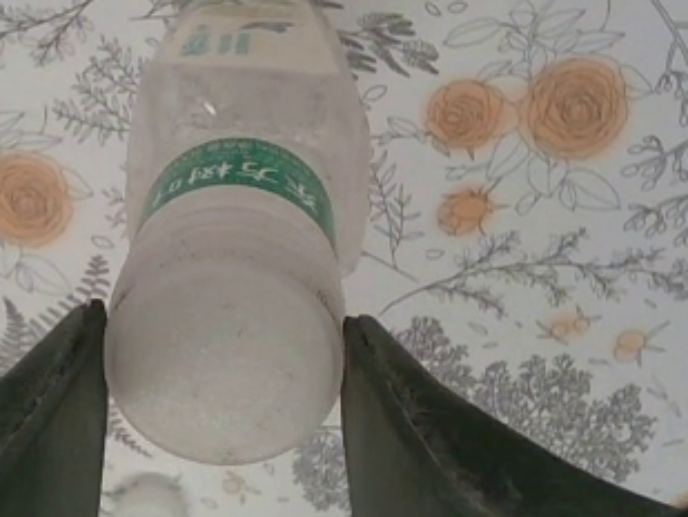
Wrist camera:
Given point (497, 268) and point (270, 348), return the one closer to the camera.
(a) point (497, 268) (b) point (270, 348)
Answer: (b)
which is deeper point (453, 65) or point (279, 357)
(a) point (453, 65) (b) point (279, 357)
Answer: (a)
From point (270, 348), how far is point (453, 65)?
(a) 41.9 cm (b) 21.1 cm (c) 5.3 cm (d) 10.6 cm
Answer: (b)
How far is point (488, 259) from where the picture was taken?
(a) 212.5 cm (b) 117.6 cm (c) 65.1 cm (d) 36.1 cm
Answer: (d)
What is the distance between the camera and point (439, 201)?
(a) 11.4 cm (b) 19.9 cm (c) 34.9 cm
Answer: (c)
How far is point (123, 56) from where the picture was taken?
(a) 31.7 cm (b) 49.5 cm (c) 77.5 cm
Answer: (a)
